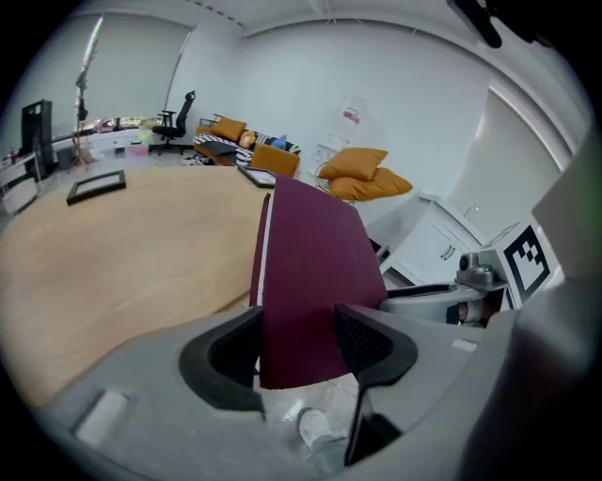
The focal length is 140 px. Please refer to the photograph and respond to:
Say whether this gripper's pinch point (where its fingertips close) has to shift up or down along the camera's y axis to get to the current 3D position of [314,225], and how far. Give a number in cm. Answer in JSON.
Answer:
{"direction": "up", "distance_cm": 6.8}

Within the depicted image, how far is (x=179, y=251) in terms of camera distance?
0.180 m

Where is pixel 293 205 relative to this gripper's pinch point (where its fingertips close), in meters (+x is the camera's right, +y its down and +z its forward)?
(-0.016, -0.089, 0.026)

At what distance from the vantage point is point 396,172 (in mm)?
1172

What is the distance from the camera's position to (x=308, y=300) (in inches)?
3.96

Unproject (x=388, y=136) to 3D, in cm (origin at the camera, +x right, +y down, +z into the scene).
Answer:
(85.7, -103.5, 108.5)

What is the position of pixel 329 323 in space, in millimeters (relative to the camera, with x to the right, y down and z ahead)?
(22, 62, 97)

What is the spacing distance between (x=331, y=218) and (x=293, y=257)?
66 millimetres

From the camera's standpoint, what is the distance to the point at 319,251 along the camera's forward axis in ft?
0.402

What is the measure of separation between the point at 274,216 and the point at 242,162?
5.070 feet

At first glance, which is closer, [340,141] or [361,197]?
[361,197]

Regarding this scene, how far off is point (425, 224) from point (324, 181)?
0.817 metres

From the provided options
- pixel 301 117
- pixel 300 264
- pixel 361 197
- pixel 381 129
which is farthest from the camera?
pixel 301 117

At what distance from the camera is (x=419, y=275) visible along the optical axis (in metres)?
0.931

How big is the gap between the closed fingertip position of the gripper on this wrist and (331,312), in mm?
18

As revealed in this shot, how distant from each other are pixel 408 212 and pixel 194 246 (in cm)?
165.3

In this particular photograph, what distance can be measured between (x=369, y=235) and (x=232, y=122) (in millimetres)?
2779

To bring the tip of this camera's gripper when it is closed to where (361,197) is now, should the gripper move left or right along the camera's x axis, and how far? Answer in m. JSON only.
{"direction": "right", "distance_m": 0.376}

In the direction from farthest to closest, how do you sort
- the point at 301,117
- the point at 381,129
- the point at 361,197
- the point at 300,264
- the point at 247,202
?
1. the point at 301,117
2. the point at 381,129
3. the point at 361,197
4. the point at 247,202
5. the point at 300,264

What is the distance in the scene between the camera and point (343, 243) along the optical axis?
5.45 inches

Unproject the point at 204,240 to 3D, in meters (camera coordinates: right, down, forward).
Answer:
(-0.166, -0.002, 0.218)

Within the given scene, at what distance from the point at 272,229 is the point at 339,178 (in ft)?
3.175

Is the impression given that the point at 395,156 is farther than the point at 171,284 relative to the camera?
Yes

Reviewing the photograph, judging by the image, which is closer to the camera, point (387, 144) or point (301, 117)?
point (387, 144)

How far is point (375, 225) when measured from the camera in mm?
1437

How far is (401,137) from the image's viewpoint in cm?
102.6

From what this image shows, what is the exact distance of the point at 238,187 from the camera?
417 millimetres
